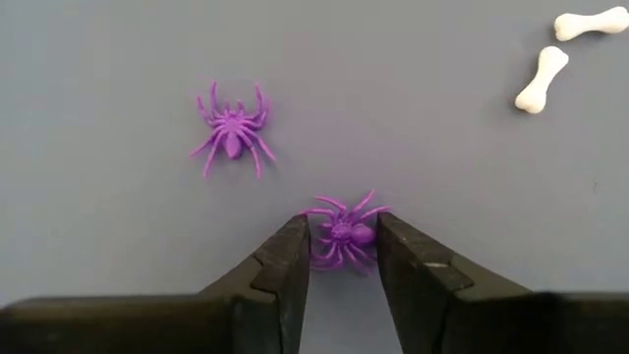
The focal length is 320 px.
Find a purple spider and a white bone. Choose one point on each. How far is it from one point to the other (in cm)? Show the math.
Purple spider: pixel (234, 124), depth ≈ 10.7 cm
White bone: pixel (553, 58), depth ≈ 11.1 cm
Gap in the image plane ≈ 11.4 cm
Depth gap = 11.1 - 10.7 = 0.4 cm
Straight-line distance = √(gap in the image plane² + depth gap²) = √(11.4² + 0.4²) = 11.4 cm
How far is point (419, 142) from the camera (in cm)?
11.0
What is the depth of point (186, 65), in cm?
11.0
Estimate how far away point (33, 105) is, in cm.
10.8
